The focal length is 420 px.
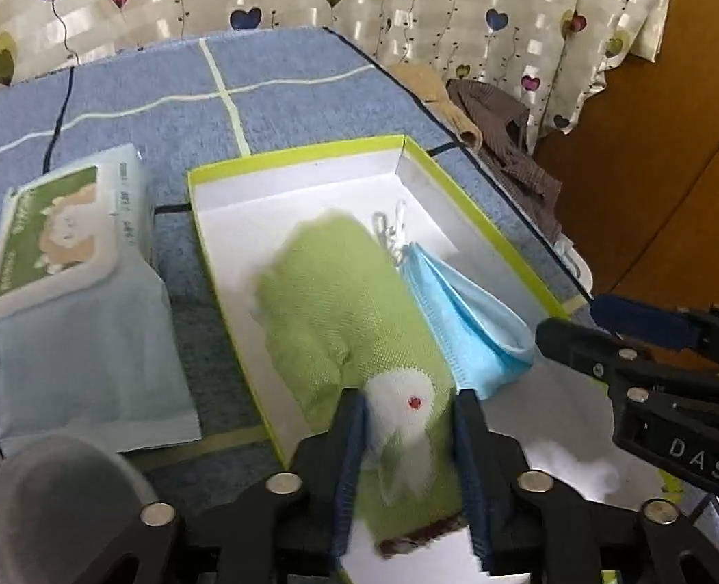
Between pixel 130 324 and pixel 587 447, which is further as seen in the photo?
pixel 587 447

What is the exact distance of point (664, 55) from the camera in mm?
593

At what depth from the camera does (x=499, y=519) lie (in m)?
0.068

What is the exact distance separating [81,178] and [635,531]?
0.240 metres

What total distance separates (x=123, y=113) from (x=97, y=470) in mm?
331

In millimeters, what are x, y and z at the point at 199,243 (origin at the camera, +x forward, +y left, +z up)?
(236, 95, 28)

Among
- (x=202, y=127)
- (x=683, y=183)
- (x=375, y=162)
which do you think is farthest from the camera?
(x=683, y=183)

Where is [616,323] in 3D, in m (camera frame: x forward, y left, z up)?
(0.183, -0.128, -0.016)

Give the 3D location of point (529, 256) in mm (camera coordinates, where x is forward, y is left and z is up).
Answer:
(260, -111, 23)

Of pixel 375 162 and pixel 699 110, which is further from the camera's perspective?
pixel 699 110

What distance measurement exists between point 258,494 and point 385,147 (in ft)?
0.824

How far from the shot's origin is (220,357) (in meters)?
0.195

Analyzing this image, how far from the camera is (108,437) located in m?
0.128

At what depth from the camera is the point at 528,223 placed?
278 mm

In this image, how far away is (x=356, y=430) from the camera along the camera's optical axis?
0.339 feet

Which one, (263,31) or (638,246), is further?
(638,246)

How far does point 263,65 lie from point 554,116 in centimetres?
69.2

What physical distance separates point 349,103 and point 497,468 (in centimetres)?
34.6

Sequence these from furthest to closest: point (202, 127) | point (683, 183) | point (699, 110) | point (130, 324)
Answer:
point (683, 183) → point (699, 110) → point (202, 127) → point (130, 324)

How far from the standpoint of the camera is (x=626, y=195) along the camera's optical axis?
801mm

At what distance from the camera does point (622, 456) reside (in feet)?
0.598

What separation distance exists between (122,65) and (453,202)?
40.7 cm

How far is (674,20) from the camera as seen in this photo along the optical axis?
0.536 metres
